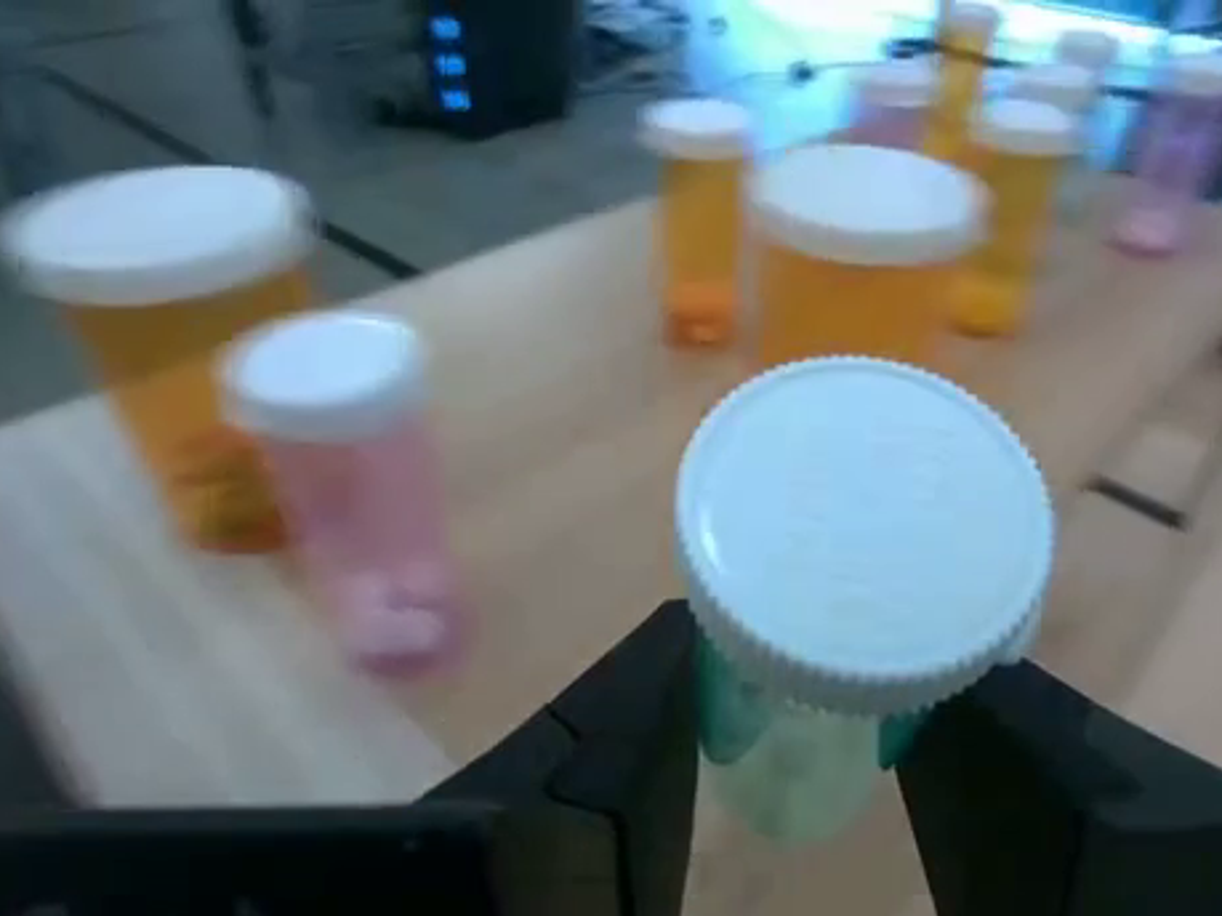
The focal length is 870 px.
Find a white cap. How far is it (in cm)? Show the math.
Pixel: (863, 496)
Opposite edges: (677, 536), (1052, 536)
Apparent span = 1052 - 677 = 375 px
Actual span ≈ 3.1 cm
Depth = focal length * actual span / apparent span = 870 * 3.1 / 375 = 7.2 cm
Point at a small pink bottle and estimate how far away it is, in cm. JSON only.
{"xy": [323, 374], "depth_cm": 12.2}
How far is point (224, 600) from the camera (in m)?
0.166
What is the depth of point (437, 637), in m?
0.159
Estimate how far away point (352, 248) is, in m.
2.445
